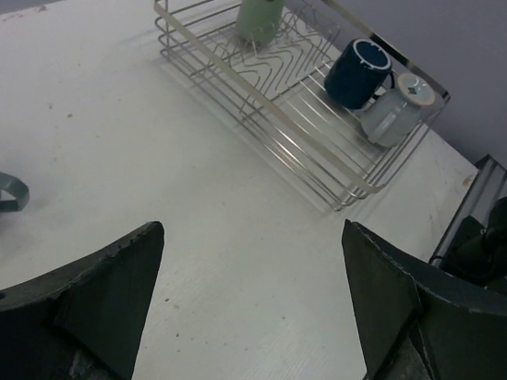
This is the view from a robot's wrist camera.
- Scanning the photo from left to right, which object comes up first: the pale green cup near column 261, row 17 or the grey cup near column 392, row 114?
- the pale green cup
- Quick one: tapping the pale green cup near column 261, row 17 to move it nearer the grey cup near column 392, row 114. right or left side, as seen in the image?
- left
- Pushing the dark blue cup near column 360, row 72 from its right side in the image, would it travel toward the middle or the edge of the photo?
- the middle
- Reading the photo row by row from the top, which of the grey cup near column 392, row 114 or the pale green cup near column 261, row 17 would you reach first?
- the pale green cup
